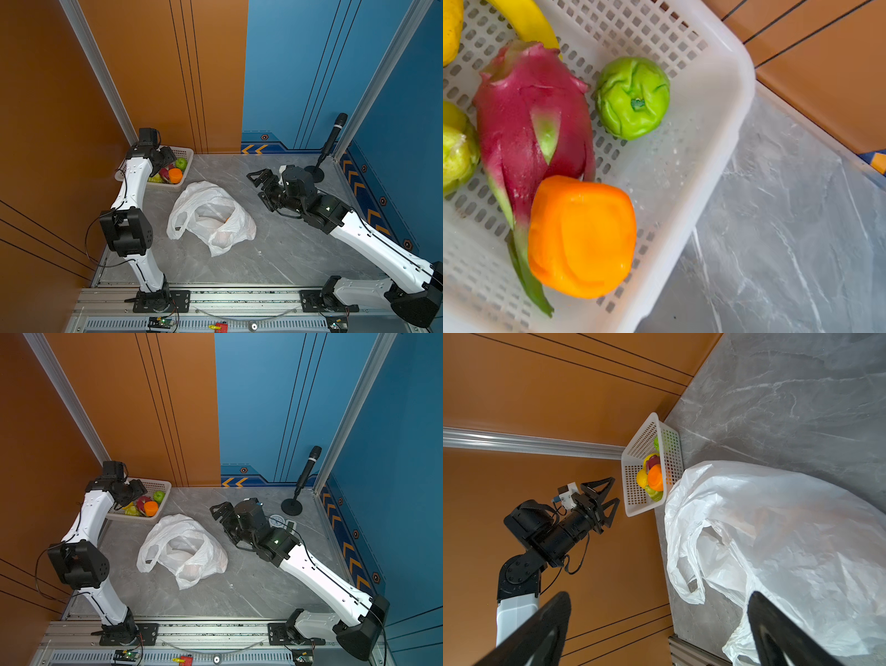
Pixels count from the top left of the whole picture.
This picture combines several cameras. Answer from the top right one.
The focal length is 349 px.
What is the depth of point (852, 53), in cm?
35.3
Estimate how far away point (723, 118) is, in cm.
26.7
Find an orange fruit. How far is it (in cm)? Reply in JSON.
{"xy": [581, 236], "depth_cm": 20.7}
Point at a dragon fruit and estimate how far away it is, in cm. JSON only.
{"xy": [533, 120], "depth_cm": 22.5}
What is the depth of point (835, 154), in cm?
44.8
